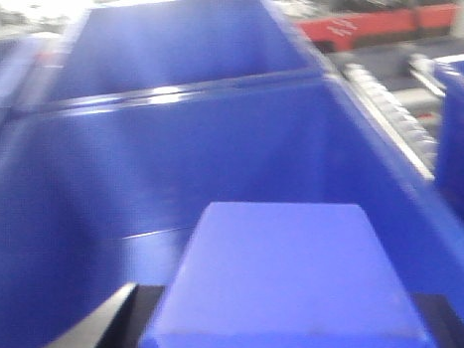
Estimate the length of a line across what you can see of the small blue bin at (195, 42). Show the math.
Real size ≈ 32.7 cm
Opposite edges: (53, 61), (297, 30)
Apparent size = √((297 − 53)² + (61 − 30)²) = 246 px
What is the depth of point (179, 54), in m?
0.922
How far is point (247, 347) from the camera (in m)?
0.071
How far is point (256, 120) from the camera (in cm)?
54.6
